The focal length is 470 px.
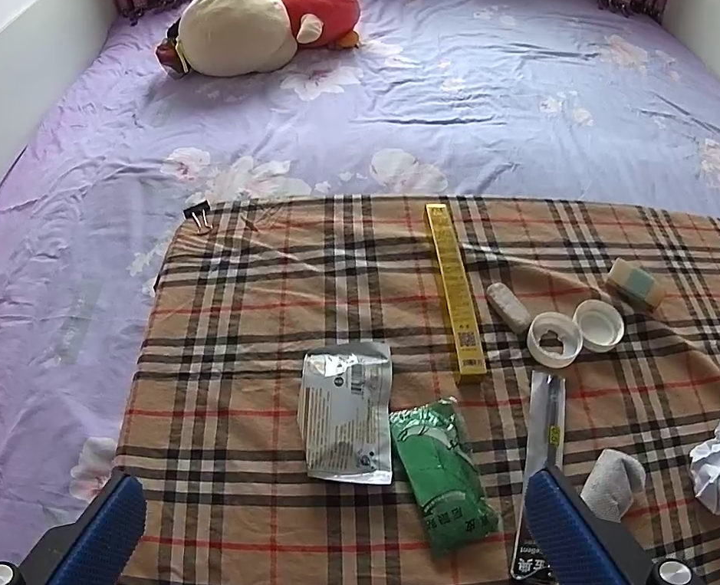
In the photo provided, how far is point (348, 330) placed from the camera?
0.329 metres

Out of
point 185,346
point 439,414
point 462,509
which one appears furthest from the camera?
point 185,346

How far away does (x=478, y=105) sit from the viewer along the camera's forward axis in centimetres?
98.9

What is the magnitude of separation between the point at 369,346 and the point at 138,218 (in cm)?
62.5

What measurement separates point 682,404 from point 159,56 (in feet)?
4.267

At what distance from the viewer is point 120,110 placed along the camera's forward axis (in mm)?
1020

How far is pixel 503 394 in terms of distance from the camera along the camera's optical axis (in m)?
0.295

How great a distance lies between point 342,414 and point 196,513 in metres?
0.109

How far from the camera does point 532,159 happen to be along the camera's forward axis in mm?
865

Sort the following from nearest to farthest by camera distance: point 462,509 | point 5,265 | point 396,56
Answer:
point 462,509
point 5,265
point 396,56

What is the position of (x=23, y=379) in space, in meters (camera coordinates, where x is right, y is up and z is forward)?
(-0.499, -0.117, 0.560)

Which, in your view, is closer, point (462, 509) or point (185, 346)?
point (462, 509)

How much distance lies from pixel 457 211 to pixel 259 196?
0.479 meters

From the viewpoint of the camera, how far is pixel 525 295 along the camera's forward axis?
34.6 cm

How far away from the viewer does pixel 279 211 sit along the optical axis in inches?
16.20

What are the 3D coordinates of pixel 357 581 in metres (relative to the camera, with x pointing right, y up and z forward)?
(0.000, -0.158, 0.224)

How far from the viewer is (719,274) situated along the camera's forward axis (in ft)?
1.177

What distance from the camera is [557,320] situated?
1.047 ft

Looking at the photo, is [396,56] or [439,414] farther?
[396,56]

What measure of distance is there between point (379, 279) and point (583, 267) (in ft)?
0.563

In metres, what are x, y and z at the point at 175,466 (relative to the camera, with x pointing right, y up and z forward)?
(-0.117, -0.109, 0.268)

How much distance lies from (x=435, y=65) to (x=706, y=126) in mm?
789

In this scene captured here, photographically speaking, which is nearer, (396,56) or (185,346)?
(185,346)
